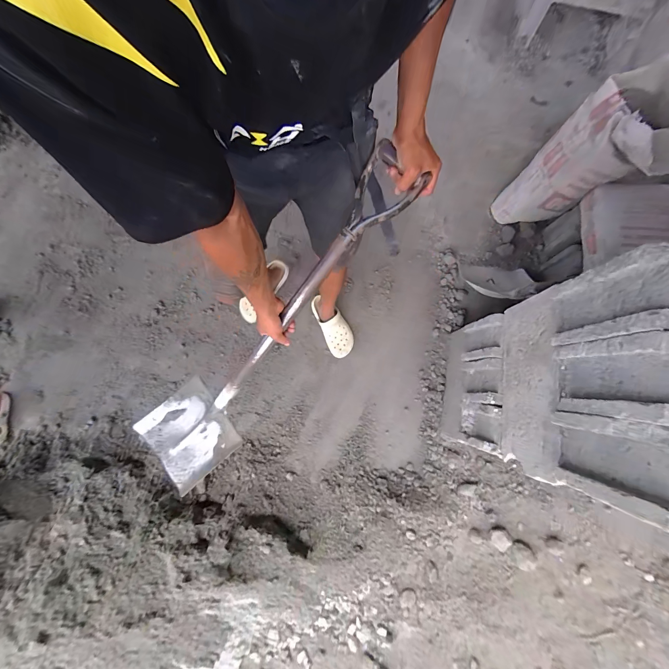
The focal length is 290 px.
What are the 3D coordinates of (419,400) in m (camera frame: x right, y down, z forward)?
(0.338, 0.261, 1.142)

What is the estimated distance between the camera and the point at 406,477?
1.09 m

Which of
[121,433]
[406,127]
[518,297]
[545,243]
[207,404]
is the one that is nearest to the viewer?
[406,127]

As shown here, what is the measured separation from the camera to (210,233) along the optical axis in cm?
36.9

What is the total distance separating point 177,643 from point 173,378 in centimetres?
83.8

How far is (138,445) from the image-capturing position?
44.14 inches

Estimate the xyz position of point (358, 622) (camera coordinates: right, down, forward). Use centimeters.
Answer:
(8.2, 100.2, 100.2)

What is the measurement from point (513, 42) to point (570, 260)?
132.3 centimetres

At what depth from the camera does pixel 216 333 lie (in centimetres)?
120.0

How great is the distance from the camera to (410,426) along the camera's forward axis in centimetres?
112.9

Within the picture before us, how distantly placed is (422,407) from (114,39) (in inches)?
46.40

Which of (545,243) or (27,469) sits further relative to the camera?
(545,243)

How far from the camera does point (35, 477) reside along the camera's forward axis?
1.00 meters

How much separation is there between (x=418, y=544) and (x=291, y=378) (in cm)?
77.7

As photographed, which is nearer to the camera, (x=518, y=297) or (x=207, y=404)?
(x=207, y=404)

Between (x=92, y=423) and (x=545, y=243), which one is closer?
(x=92, y=423)

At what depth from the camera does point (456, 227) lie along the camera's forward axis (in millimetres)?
1287

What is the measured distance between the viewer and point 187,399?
804 millimetres

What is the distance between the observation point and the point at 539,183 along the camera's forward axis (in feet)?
3.53

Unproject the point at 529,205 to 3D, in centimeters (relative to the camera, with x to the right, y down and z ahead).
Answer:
(76.7, -50.8, 113.3)

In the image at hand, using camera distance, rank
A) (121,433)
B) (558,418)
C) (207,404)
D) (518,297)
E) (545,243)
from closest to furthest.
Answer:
1. (558,418)
2. (207,404)
3. (518,297)
4. (121,433)
5. (545,243)

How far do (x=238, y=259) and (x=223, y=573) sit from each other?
96.0cm

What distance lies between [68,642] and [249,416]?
0.78 m
